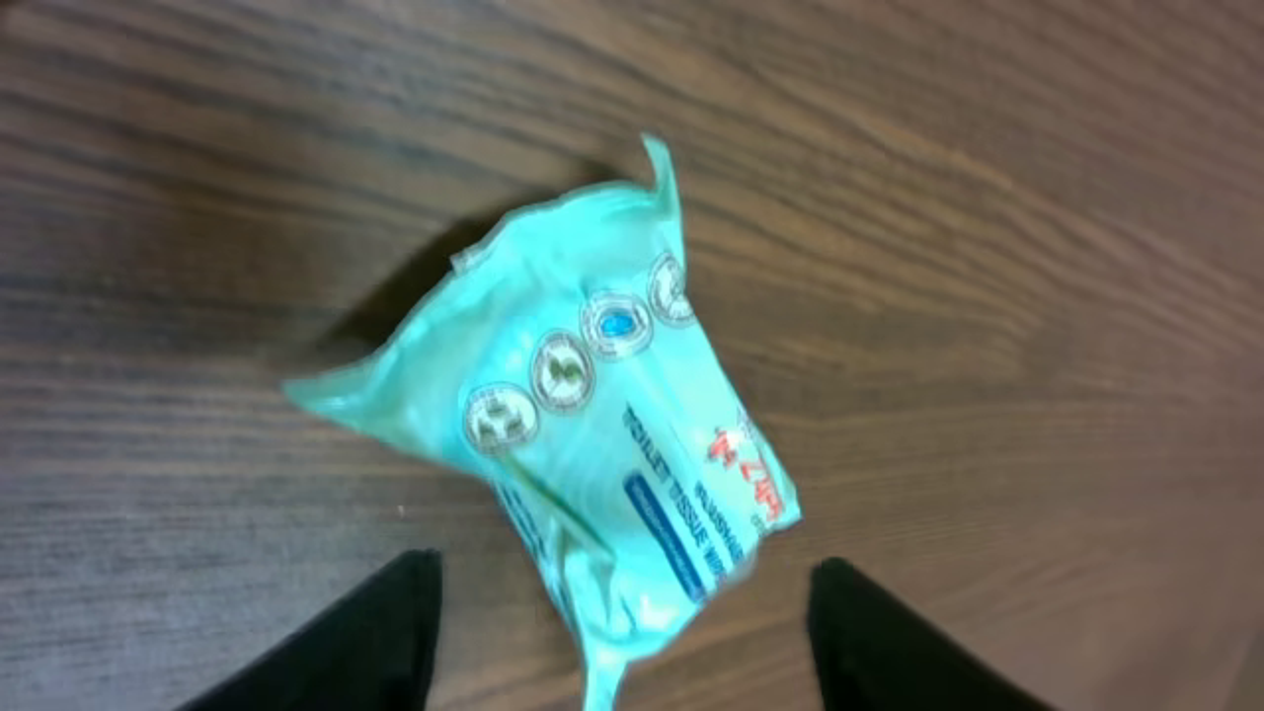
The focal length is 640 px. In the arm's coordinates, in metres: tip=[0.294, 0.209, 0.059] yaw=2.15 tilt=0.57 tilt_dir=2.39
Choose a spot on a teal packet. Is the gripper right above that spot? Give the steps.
Teal packet: pixel (542, 382)
Going straight down, the gripper lands at: (549, 507)
Offset right in the picture ≈ 0.003 m
Offset up in the picture ≈ 0.022 m
Picture right, in the arm's axes = (cos(yaw), sin(yaw)) = (cos(2.15), sin(2.15)) = (-0.547, 0.837)
Picture up, in the arm's axes = (-sin(yaw), cos(yaw)) = (-0.837, -0.547)
Move = offset right * picture right + offset up * picture up = 0.003 * (-0.547, 0.837) + 0.022 * (-0.837, -0.547) = (-0.020, -0.010) m
Goal = tip + move = (0.294, 0.209) + (-0.020, -0.010) = (0.274, 0.199) m
Length of the move = sqrt((-0.020)^2 + (-0.010)^2) = 0.022 m
Lined up (within 0.02 m)? 0.022 >= 0.02, so no
